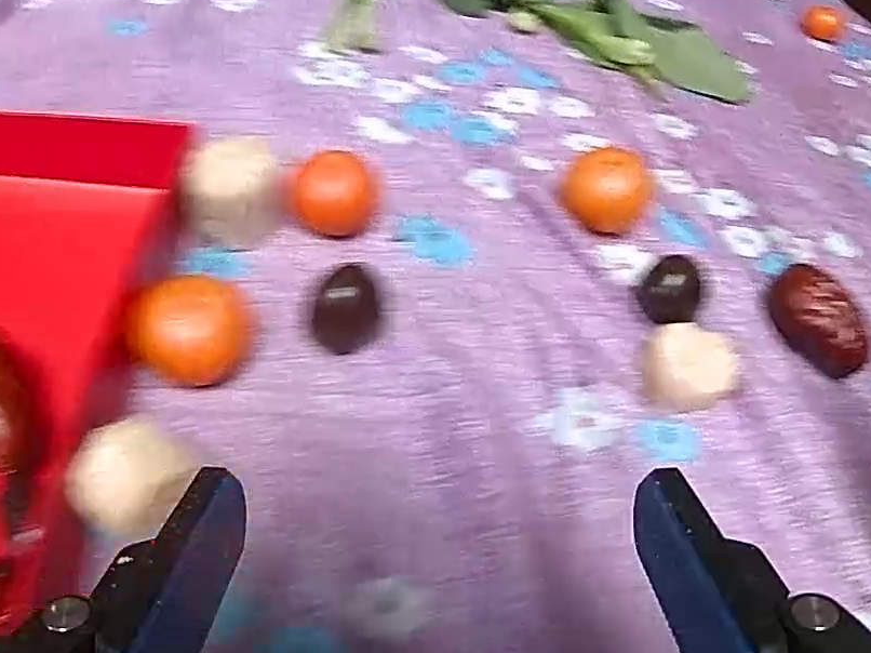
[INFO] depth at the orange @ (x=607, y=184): 25.0 centimetres
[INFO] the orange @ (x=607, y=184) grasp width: 3.4 centimetres
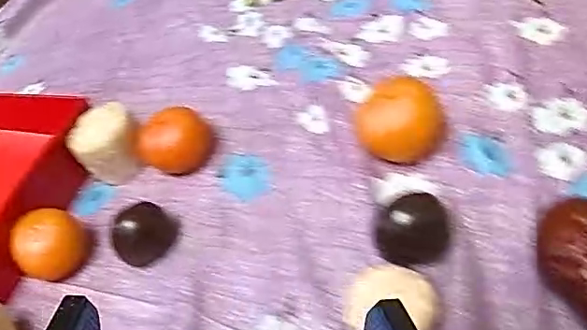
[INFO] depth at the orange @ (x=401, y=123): 21.9 centimetres
